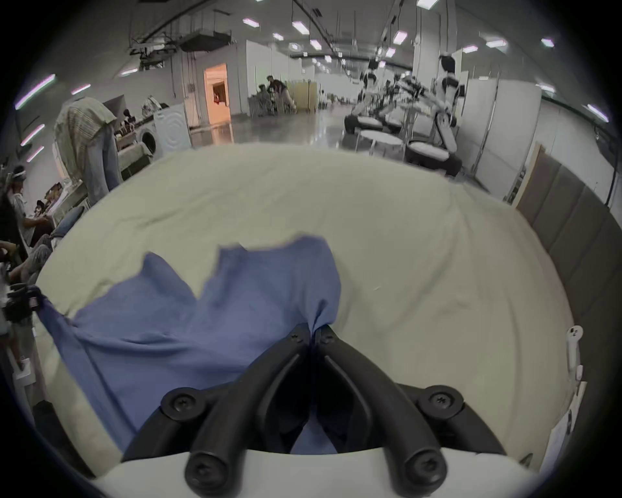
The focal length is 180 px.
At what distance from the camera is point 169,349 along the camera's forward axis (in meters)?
0.130

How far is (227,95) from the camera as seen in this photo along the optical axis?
4.805 metres

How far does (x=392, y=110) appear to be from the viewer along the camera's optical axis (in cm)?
334.6

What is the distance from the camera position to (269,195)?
0.389 meters

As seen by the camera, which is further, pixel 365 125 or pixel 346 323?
pixel 365 125

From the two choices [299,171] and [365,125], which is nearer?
[299,171]

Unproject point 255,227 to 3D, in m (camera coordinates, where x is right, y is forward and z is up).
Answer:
(-0.096, 0.310, 0.038)

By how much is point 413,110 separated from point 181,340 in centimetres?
387.2

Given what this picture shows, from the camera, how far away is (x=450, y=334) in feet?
0.595

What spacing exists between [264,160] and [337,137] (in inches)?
117.61

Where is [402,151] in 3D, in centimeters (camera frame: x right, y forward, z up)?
(62.8, 105.1, 67.0)

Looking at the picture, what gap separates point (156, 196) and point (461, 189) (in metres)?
1.036

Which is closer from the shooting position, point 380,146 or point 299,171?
point 299,171

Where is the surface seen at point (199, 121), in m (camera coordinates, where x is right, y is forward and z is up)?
(-4.439, 5.291, 5.105)

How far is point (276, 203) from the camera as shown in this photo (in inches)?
14.37

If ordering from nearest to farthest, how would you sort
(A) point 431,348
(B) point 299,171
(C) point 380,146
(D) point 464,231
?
(A) point 431,348 → (D) point 464,231 → (B) point 299,171 → (C) point 380,146

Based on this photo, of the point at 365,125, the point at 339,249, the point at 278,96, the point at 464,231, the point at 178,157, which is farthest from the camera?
the point at 278,96

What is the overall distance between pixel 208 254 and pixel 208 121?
8.139 m

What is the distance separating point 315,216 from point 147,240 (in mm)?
350

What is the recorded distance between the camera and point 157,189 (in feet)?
1.457

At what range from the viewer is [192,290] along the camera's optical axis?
0.203m

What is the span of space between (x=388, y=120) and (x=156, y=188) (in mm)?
4740

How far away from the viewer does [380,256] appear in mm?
273
